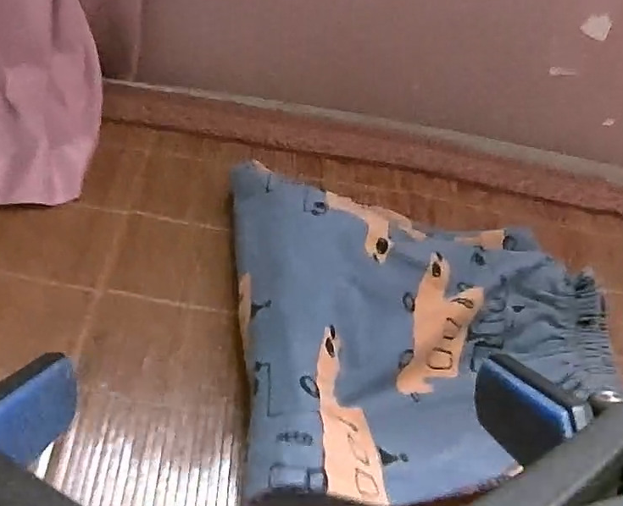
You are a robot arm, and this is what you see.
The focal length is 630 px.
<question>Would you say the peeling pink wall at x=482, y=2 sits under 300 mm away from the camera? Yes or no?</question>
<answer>no</answer>
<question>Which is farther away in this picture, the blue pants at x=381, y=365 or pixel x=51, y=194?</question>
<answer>pixel x=51, y=194</answer>
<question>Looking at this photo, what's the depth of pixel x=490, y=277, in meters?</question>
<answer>0.336 m</answer>
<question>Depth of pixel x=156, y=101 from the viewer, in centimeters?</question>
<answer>44.7 cm</answer>
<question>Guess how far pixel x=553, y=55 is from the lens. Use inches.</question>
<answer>19.7 in</answer>
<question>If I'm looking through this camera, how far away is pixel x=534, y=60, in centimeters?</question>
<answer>50.4 cm</answer>
